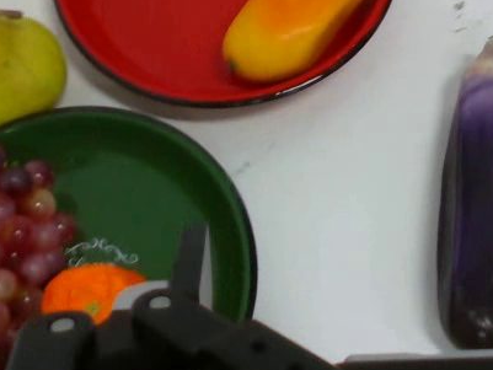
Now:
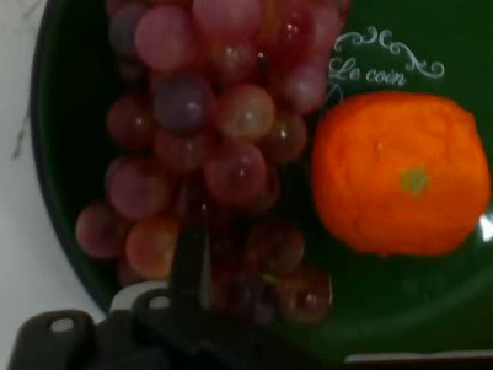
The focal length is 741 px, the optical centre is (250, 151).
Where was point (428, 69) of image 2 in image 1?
[128, 258]
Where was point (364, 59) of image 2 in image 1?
[90, 257]
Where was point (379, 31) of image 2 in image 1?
[99, 239]
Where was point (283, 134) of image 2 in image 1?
[27, 299]
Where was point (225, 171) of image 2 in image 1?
out of view
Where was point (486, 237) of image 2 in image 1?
hidden
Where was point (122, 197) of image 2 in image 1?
out of view
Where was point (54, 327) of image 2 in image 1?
on the gripper
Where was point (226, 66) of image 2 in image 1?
out of view
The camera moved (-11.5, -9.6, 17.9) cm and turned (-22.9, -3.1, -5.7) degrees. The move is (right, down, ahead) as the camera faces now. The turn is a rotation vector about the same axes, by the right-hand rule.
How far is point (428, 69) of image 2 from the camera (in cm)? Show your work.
Same point in image 1: (128, 258)
Lens distortion: small
Without the rotation = (128, 258) rotated by (22.9, 3.1, 5.7) degrees = (172, -54)
Disparity in x = 172 - 428 = -256 px
Pixels from centre = 172 - 250 = -78 px
Depth = (focal length * move right - pixels from centre * move ahead) / disparity = (741 * (-11.5) - (-78) * 17.9) / (-256) = (-8521.5 - (-1396.2)) / (-256) = -7125.3 / (-256) = 27.8 cm
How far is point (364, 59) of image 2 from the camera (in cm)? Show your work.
Same point in image 1: (90, 257)
Lens distortion: small
Without the rotation = (90, 257) rotated by (22.9, 3.1, 5.7) degrees = (133, -58)
Disparity in x = 133 - 364 = -231 px
Pixels from centre = 133 - 250 = -117 px
Depth = (focal length * move right - pixels from centre * move ahead) / disparity = (741 * (-11.5) - (-117) * 17.9) / (-231) = (-8521.5 - (-2094.3)) / (-231) = -6427.2 / (-231) = 27.8 cm
